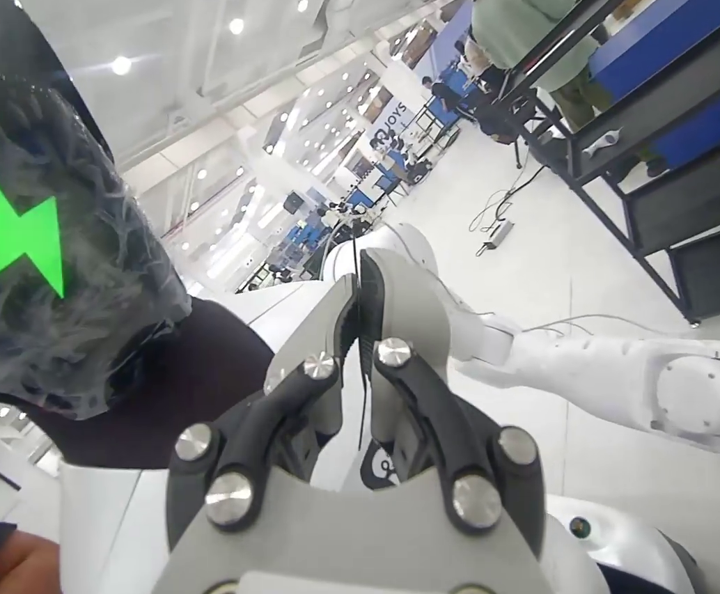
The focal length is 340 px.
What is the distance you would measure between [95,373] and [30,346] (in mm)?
37

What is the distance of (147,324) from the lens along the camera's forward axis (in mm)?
196

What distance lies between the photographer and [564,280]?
2.005m

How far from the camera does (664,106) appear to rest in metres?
0.884

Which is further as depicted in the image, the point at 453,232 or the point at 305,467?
the point at 453,232

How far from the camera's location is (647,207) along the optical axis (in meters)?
1.208

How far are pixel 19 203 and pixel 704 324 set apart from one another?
176.9 cm

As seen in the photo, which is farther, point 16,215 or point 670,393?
point 670,393

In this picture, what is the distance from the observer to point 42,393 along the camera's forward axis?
165mm

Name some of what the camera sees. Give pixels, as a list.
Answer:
- thin black zip tie [363,410]

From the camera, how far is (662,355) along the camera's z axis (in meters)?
0.370

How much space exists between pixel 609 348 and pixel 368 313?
1.448 feet

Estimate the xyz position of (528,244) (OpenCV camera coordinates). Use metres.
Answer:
(1.279, -0.396, 2.487)

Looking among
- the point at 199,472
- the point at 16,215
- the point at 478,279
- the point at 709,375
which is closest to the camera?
the point at 199,472

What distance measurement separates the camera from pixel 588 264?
194.5 cm

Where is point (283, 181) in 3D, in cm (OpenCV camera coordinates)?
(-120.9, -195.8, 544.6)

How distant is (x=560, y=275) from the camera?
6.733 feet

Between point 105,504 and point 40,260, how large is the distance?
147 millimetres
